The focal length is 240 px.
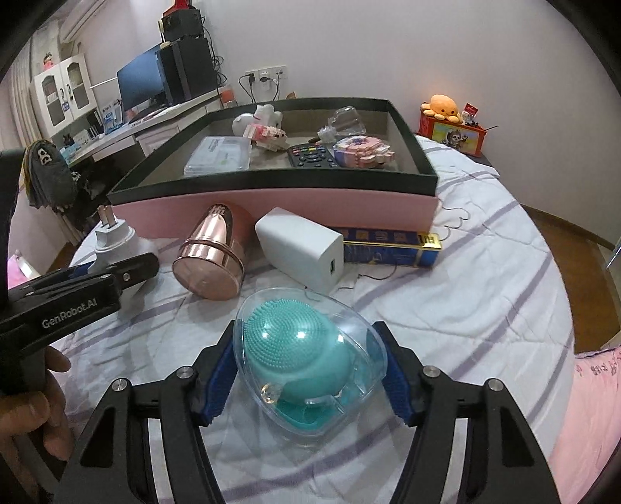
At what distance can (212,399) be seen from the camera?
0.067 metres

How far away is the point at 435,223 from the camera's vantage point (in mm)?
173

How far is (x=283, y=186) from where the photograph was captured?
141 millimetres

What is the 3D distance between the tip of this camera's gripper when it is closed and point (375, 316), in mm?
39

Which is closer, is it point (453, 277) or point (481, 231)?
point (453, 277)

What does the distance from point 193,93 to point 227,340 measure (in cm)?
133.4

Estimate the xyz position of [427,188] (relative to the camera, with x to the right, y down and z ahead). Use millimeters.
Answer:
(72, -46, 125)

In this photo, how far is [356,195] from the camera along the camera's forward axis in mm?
136

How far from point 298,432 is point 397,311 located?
0.279 feet

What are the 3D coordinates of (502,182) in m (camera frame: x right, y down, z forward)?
(1.301, -0.552, 1.120)

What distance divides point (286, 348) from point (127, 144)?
1.434m

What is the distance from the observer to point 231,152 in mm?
214

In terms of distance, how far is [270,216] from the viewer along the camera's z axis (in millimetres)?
143

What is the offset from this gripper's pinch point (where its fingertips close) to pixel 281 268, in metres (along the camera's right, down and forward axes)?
(-0.017, -0.035, 0.024)

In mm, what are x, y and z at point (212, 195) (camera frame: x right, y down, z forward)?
(-64, -48, 151)

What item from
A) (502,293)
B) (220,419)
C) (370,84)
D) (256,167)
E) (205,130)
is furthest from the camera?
(370,84)

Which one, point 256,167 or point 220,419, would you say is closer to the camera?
point 220,419

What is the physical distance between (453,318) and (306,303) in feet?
0.300

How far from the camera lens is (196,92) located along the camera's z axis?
902mm

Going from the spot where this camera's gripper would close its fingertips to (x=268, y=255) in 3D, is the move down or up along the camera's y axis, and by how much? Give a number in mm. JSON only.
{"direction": "up", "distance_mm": 43}

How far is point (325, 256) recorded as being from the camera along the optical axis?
4.93 inches

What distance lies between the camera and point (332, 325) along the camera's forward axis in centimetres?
9.5

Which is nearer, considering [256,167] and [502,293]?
[502,293]

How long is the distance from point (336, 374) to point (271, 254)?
8.8 centimetres

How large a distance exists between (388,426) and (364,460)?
0.067ft

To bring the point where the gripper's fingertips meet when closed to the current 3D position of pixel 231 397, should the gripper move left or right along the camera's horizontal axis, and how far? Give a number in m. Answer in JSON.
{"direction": "left", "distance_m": 0.040}

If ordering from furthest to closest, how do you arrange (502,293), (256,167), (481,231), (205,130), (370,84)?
1. (370,84)
2. (205,130)
3. (256,167)
4. (481,231)
5. (502,293)
